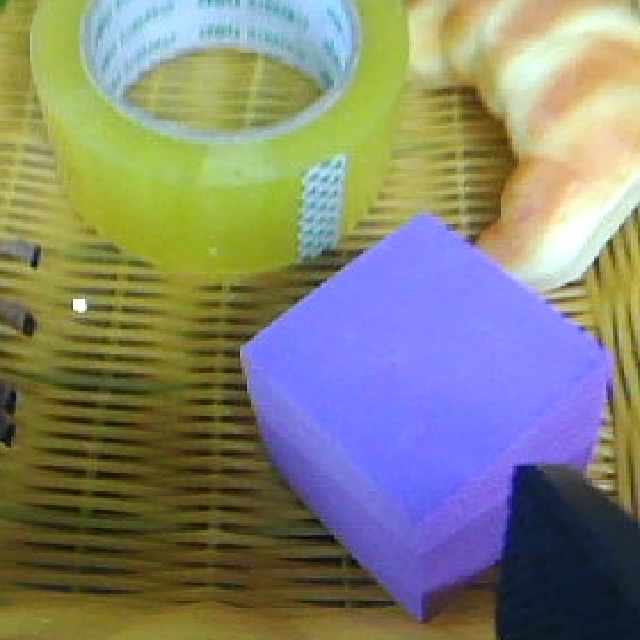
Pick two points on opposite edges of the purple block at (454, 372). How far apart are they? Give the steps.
Actual size ≈ 7.7 cm
Endpoints: (312, 508), (536, 295)
Apparent size = √((536 - 312)² + (508 - 295)²) = 309 px
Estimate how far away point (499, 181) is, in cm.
35.0
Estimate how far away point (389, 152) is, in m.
0.329
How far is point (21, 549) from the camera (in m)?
0.285
